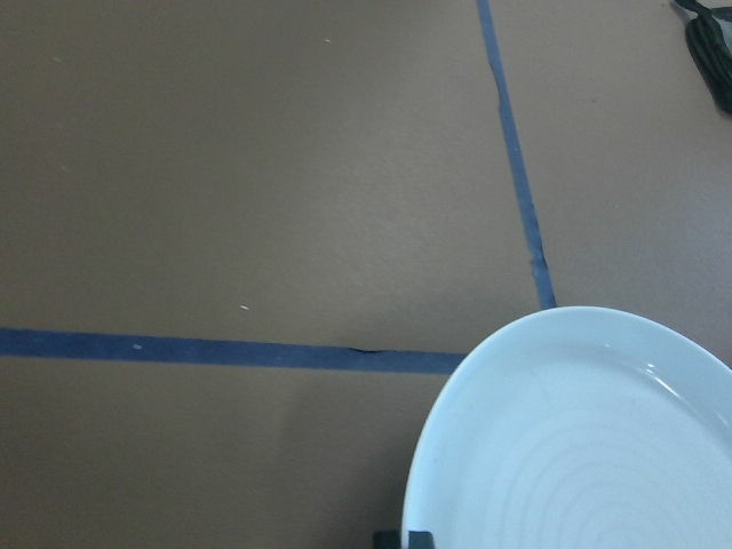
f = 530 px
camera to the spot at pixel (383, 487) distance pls 20.0 centimetres
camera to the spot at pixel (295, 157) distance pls 25.4 centimetres
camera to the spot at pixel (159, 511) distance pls 17.3 centimetres
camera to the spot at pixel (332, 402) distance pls 20.7 centimetres
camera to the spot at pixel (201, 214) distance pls 22.5 centimetres
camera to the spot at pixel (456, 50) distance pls 32.8 centimetres
